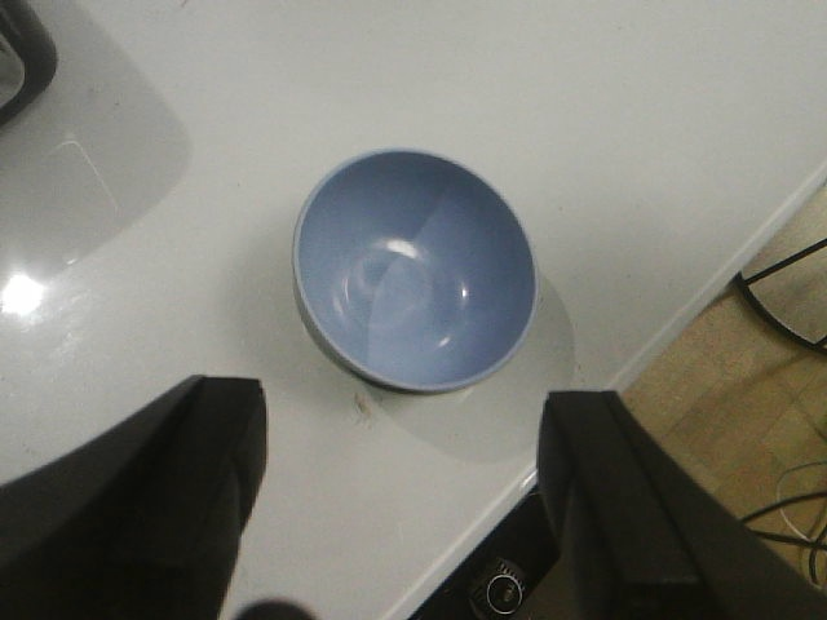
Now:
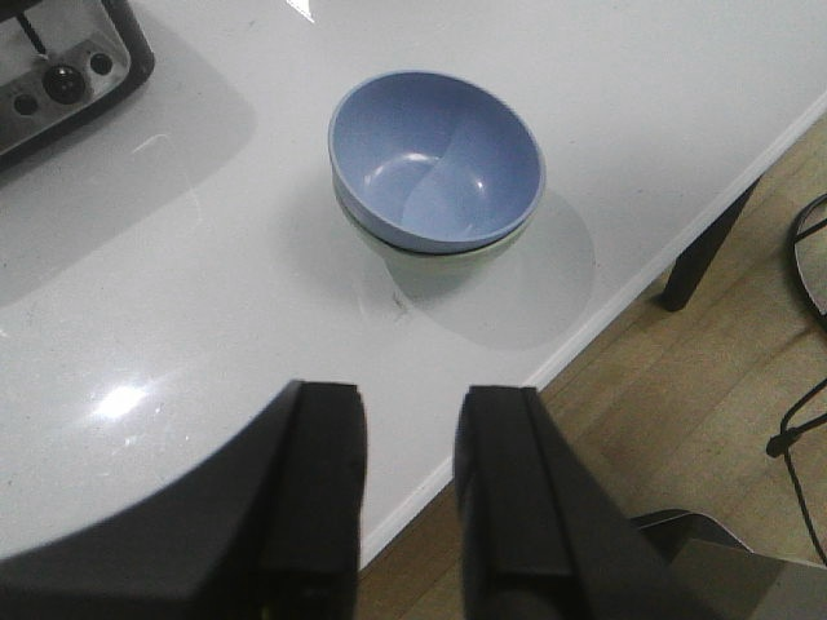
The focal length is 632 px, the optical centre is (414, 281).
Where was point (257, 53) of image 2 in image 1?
[191, 49]
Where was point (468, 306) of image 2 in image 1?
[439, 415]
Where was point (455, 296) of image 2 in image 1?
[425, 401]
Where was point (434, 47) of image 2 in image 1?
[409, 60]
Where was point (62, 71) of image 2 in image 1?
out of view
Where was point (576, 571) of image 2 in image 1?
on the gripper
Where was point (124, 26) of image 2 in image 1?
[17, 31]
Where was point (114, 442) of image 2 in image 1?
hidden
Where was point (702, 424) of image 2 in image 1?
hidden
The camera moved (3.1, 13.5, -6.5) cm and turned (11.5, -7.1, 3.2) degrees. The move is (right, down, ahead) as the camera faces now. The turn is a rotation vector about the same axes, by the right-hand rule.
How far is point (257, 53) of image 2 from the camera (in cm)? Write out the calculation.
In image 1: (191, 49)
Lens distortion: small
Without the rotation = (191, 49) rotated by (-11.5, 7.1, -3.2) degrees = (276, 200)
Disparity in y = 200 − 53 = 147 px
Pixels from centre = 200 − 281 = -81 px
Depth = (focal length × move down − pixels from centre × move ahead) ÷ disparity = (632 × 13.5 − (-81) × (-6.5)) ÷ 147 = (8532 − 526.5) ÷ 147 = 8005.5 ÷ 147 = 54.5 cm
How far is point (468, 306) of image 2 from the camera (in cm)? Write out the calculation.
In image 1: (439, 415)
Lens distortion: small
Without the rotation = (439, 415) rotated by (-11.5, 7.1, -3.2) degrees = (535, 554)
Disparity in y = 554 − 306 = 248 px
Pixels from centre = 554 − 281 = 273 px
Depth = (focal length × move down − pixels from centre × move ahead) ÷ disparity = (632 × 13.5 − 273 × (-6.5)) ÷ 248 = (8532 − (-1774.5)) ÷ 248 = 10306.5 ÷ 248 = 41.6 cm
